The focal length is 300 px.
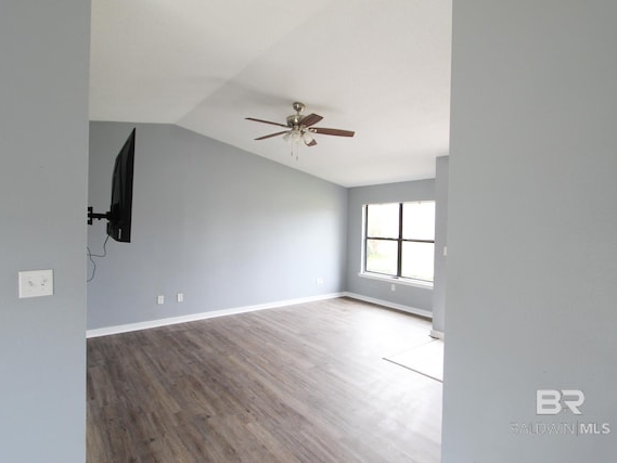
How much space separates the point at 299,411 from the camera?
243 cm

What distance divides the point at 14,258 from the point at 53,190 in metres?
0.33

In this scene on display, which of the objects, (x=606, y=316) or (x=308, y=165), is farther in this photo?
(x=308, y=165)

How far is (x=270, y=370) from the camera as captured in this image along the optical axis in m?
3.12

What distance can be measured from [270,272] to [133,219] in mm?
2360

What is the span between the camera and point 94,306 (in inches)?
151

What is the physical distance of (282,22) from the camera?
2.05 meters

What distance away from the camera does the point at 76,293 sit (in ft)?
4.60

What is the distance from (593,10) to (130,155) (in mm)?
2111

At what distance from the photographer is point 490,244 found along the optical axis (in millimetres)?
1031

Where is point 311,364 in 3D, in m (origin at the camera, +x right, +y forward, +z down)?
(0.03, 3.28, 1.44)

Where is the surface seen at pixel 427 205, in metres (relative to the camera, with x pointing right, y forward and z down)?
(2.06, 5.35, -0.45)

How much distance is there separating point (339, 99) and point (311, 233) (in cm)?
332

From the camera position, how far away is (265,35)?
218 cm

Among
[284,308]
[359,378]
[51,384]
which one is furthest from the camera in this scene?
[284,308]

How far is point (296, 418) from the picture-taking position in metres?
2.35

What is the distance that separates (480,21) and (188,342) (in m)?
4.03

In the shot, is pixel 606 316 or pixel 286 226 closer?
pixel 606 316

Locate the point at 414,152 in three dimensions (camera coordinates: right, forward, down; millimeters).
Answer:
(1422, 4135, -1064)

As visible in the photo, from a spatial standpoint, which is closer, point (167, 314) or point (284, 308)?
point (167, 314)

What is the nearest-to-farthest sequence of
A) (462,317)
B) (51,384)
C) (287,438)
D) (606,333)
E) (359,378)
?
(606,333), (462,317), (51,384), (287,438), (359,378)

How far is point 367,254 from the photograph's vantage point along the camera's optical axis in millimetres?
6439

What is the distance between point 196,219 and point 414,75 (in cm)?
352
